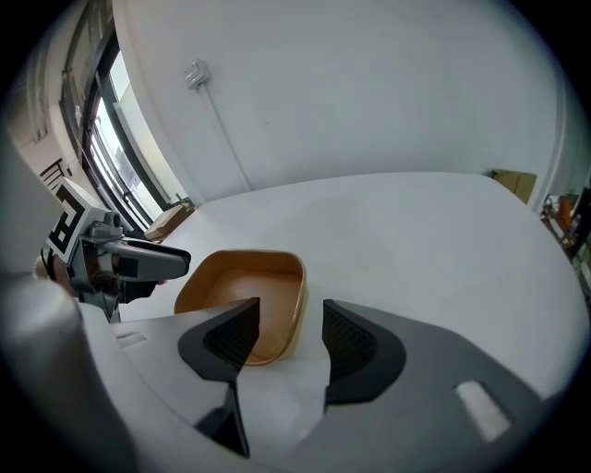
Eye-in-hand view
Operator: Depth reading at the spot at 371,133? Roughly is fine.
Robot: 34 cm
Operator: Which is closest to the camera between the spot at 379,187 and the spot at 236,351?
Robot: the spot at 236,351
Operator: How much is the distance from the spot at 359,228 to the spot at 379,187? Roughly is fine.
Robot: 15 cm
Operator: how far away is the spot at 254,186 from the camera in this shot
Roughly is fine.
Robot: 54 cm
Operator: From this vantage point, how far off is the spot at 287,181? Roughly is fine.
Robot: 51 cm
